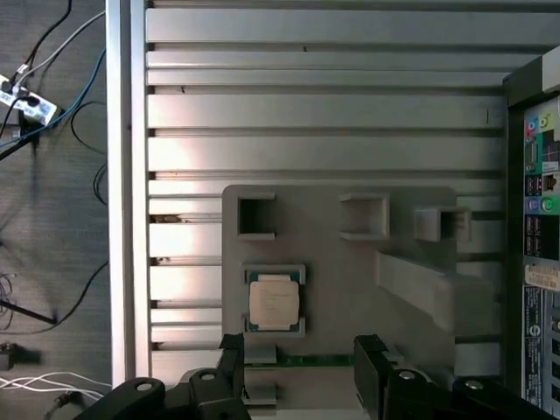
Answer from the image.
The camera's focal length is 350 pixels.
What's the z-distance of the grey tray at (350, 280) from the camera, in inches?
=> 12.5 in or so.
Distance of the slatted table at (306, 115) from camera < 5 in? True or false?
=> False
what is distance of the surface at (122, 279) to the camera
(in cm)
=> It's roughly 31.6 cm from the lens.
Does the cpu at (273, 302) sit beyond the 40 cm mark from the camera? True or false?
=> False
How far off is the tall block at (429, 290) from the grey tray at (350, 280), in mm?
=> Somewhere around 113 mm.
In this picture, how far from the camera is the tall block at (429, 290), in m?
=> 0.209 m.
